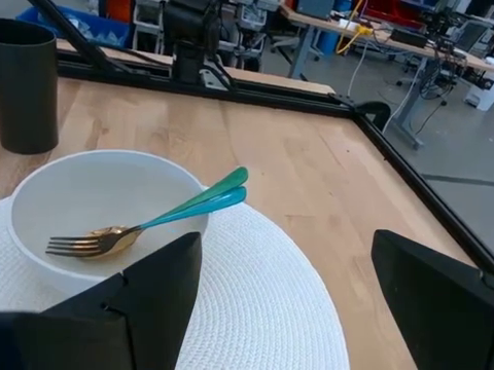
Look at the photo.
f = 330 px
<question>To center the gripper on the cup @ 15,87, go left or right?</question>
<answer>Left.</answer>
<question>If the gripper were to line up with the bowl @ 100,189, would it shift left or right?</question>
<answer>Left.</answer>
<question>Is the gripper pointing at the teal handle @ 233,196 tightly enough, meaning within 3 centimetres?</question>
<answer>No.</answer>
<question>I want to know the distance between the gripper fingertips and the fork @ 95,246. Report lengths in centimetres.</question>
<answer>23 centimetres.</answer>
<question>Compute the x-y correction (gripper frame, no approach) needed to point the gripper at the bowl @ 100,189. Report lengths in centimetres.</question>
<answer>16 centimetres left, then 6 centimetres down.</answer>
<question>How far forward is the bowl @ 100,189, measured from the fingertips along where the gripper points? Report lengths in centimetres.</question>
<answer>20 centimetres.</answer>
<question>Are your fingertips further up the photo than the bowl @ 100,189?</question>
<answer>No.</answer>
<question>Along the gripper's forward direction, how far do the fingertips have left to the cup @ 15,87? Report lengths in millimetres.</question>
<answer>251 millimetres.</answer>
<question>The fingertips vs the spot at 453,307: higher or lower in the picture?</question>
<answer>Higher.</answer>
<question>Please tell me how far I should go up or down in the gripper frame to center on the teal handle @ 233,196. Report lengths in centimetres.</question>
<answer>5 centimetres down.</answer>
